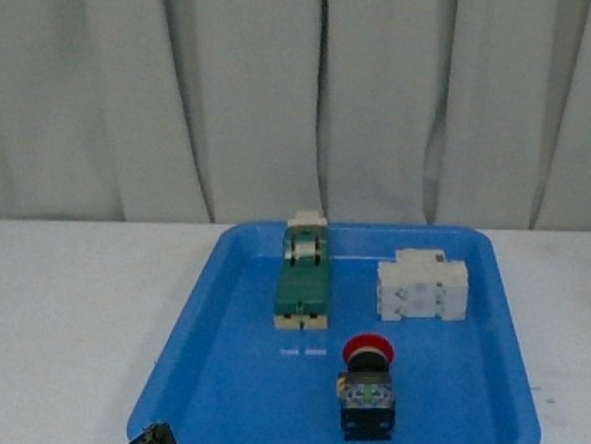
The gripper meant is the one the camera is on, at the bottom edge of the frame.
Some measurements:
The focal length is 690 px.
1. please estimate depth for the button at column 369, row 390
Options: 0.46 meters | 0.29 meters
0.46 meters
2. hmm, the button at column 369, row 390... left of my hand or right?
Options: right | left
left
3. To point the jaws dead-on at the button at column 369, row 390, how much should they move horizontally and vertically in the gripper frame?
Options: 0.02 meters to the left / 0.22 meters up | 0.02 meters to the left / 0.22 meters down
0.02 meters to the left / 0.22 meters down
